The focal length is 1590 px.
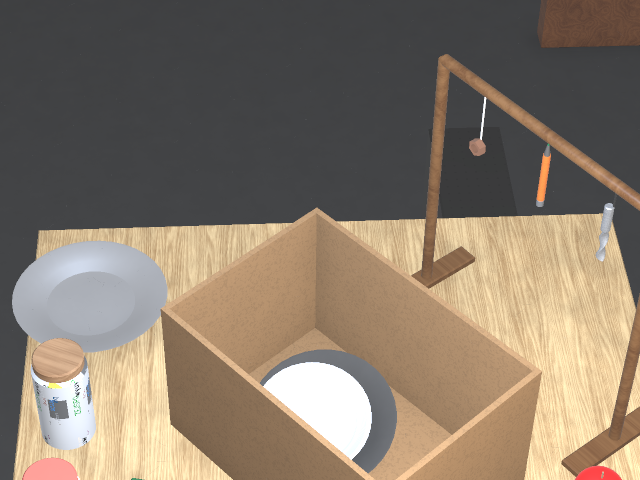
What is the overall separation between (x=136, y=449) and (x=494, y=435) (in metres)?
0.479

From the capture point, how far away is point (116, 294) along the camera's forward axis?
2.224 m

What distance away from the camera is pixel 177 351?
6.350 ft

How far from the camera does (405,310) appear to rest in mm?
1988

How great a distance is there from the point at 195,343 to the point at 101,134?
2066 millimetres

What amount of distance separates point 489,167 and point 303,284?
136.1 centimetres

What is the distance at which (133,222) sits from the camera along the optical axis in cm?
365.9

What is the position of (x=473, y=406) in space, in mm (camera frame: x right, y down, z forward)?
(192, 208, 1980)

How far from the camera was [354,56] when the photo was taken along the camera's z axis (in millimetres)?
4110

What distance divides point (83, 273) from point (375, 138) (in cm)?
171.9

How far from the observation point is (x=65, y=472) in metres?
1.820

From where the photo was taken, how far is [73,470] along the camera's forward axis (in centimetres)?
182.2

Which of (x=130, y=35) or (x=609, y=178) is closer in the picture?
(x=609, y=178)

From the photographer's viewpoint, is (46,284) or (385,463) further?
(46,284)

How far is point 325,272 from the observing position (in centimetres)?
208.9

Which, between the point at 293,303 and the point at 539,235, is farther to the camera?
the point at 539,235

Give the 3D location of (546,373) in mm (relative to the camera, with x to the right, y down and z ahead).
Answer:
(304, 179, 2134)

